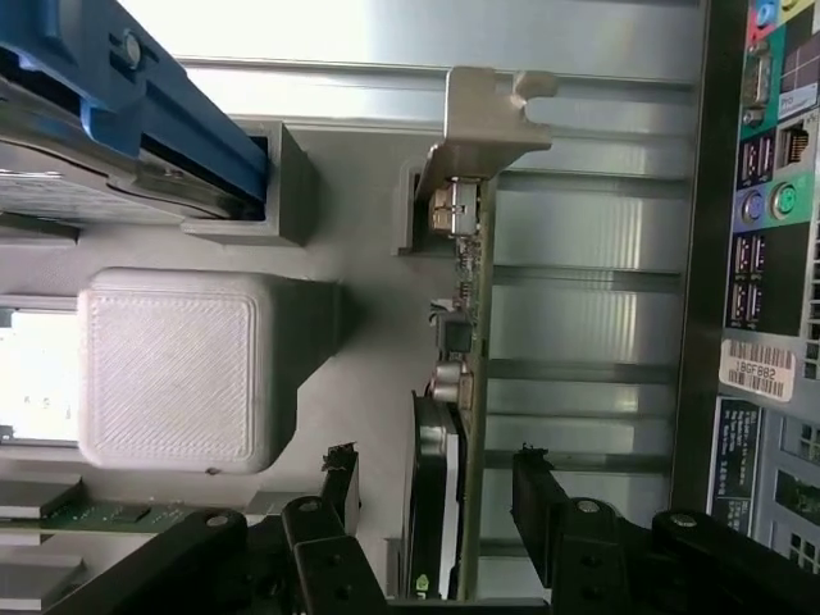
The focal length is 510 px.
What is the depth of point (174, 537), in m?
0.090
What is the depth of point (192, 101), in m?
0.108
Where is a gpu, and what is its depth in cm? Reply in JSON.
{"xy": [468, 322], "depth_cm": 13.6}
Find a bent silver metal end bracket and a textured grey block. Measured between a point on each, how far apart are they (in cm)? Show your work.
Bent silver metal end bracket: at (486, 122), depth ≈ 8.6 cm
Textured grey block: at (173, 372), depth ≈ 6.8 cm
Gap across the image ≈ 6.1 cm
Depth gap = 8.6 - 6.8 = 1.8 cm
Distance = sqrt(gap across the image^2 + depth gap^2) = sqrt(6.1^2 + 1.8^2) = 6.4 cm
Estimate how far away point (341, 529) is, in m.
0.095
